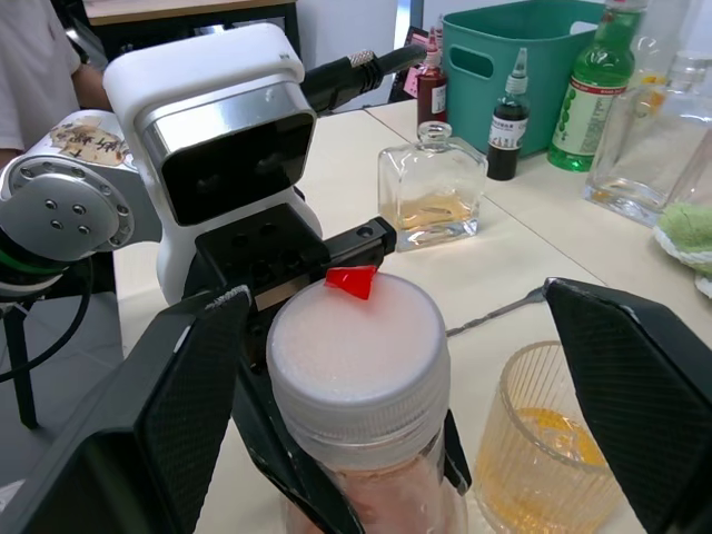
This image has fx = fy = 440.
What depth does the camera see the spot at (620, 347) at?
(A) 11.7 cm
(B) 7.4 cm
Answer: B
Is the spot at (119, 183) nearer than 10 cm to the camera or not?
(A) No
(B) Yes
Answer: A
Out of the spot at (269, 214) and the person at (35, 66), which is closer in?
(A) the person at (35, 66)
(B) the spot at (269, 214)
Answer: B
Check whether the spot at (563, 145) lies at a greater depth than the spot at (563, 295).
(A) Yes
(B) No
Answer: A
Distance of the spot at (563, 295) relative to the spot at (563, 145)?
(A) 50.4 cm
(B) 226.3 cm
(C) 106.8 cm
(D) 479.6 cm
Answer: A
distance the spot at (119, 183) and the person at (35, 66)
(A) 87.2 cm
(B) 9.2 cm
(C) 41.3 cm
(D) 19.5 cm
Answer: A
The spot at (620, 347) to the spot at (335, 312), how far?
(A) 13.2 cm
(B) 28.7 cm
(C) 2.8 cm
(D) 6.1 cm
Answer: D
